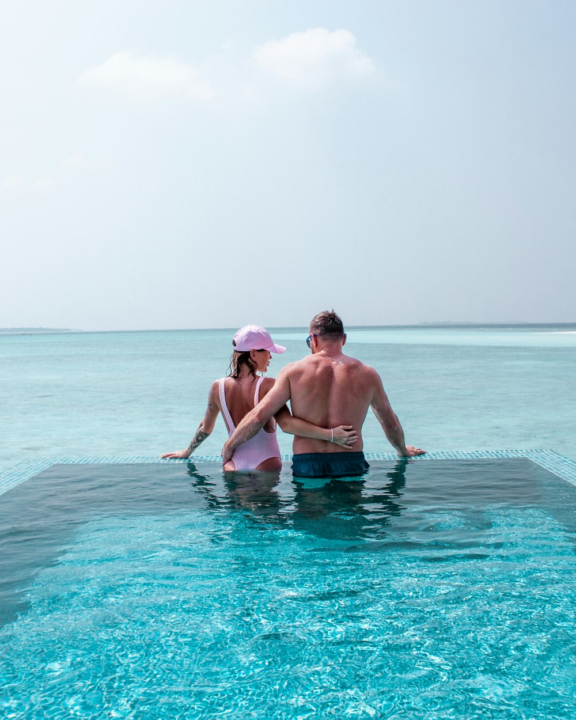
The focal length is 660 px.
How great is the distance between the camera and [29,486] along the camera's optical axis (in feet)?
15.2

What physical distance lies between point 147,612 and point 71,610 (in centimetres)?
31

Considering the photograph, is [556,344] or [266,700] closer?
[266,700]

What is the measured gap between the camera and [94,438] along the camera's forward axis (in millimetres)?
7727

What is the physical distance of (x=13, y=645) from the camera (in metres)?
2.34

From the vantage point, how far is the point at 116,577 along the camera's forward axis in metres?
3.00

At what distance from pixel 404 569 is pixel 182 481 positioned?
213 centimetres

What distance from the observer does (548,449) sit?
563 centimetres

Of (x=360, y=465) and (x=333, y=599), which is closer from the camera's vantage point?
(x=333, y=599)

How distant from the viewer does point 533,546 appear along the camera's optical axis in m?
3.26

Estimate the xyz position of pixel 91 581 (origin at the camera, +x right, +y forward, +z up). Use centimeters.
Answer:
(-88, 295, -99)

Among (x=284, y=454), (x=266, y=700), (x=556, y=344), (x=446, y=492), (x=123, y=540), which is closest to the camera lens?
(x=266, y=700)

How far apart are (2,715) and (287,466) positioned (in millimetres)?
3208

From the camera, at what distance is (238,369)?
420 cm

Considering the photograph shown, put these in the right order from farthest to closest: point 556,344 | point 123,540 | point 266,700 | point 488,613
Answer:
point 556,344 → point 123,540 → point 488,613 → point 266,700

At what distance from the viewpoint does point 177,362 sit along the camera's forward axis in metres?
23.8

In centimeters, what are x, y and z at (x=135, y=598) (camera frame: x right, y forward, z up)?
(-65, 278, -101)

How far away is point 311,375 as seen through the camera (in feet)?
12.9

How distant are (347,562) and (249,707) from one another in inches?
43.1

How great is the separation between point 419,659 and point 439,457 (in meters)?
3.23

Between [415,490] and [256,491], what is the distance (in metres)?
1.03

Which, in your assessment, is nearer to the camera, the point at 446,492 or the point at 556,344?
the point at 446,492

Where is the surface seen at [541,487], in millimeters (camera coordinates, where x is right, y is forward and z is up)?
(1678, 4363, -842)
